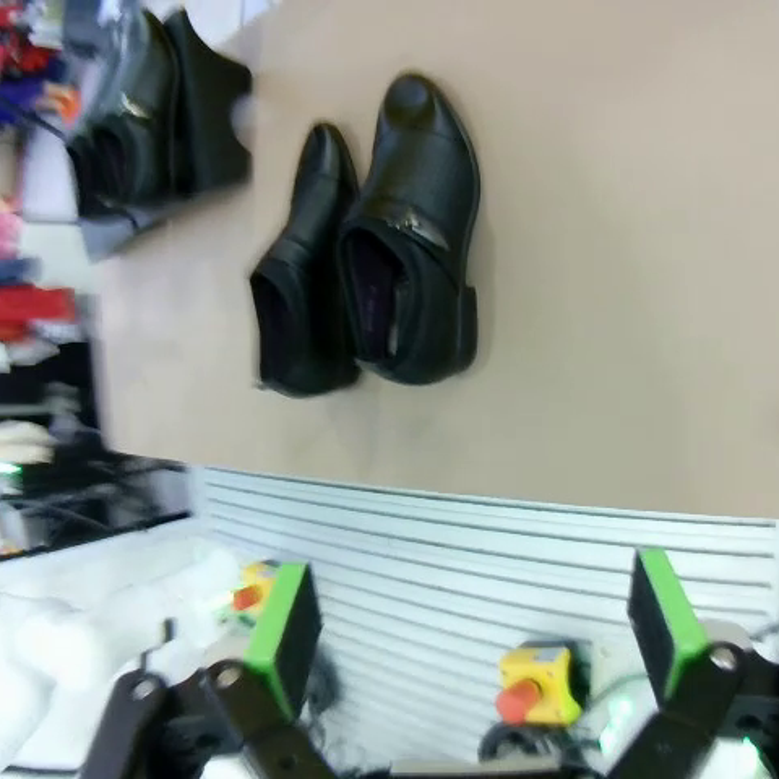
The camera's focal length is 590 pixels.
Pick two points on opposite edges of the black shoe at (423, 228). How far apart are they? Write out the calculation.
Physical span ≈ 9.9 cm
Opposite edges: (343, 227), (471, 230)
Apparent span = √((471 - 343)² + (230 - 227)²) = 128 px
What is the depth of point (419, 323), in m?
0.423
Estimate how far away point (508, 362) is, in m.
0.468
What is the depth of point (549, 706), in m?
0.568
